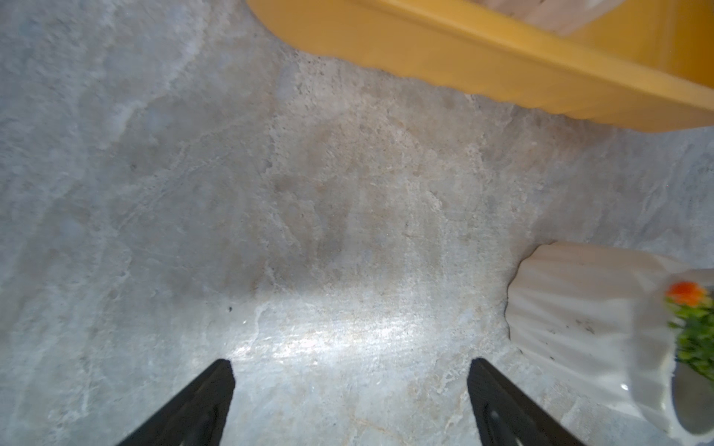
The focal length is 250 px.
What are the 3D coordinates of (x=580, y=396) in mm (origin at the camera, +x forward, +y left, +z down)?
(216, -198, 138)

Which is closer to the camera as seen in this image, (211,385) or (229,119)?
(211,385)

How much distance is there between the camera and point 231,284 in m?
0.13

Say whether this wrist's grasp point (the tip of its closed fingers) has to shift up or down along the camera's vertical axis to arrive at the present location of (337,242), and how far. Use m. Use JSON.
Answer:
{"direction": "up", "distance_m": 0.042}

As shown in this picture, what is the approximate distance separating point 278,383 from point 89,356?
9.1cm

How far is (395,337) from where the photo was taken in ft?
0.53

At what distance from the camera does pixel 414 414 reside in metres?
0.17

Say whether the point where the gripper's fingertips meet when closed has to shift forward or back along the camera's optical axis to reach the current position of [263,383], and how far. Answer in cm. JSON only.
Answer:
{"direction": "forward", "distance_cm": 4.7}

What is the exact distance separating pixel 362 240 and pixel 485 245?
0.09 m

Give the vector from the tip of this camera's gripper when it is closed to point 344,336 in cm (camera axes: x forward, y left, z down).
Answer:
(5.8, 0.5, 1.2)

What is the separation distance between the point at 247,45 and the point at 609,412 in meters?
0.39

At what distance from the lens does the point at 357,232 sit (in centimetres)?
15.0

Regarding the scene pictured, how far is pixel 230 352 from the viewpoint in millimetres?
136

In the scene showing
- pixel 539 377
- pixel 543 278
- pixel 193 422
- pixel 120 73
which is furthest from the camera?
pixel 539 377

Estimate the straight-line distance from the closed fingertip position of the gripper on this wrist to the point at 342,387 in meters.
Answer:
0.07

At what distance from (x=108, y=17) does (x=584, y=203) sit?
1.026 ft

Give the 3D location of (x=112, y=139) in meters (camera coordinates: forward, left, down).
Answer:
(0.115, 0.110, -0.038)

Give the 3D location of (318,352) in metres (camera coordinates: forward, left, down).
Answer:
(0.150, 0.020, 0.070)

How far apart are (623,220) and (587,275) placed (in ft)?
0.38

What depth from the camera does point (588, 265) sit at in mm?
151

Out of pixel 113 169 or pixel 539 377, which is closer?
pixel 113 169

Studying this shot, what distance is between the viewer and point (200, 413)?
71mm

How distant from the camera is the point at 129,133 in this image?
0.12 m

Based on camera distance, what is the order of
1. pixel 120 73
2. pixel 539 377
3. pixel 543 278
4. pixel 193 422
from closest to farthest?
pixel 193 422
pixel 120 73
pixel 543 278
pixel 539 377

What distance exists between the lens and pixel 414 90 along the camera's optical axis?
0.15m

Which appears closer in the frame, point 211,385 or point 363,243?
point 211,385
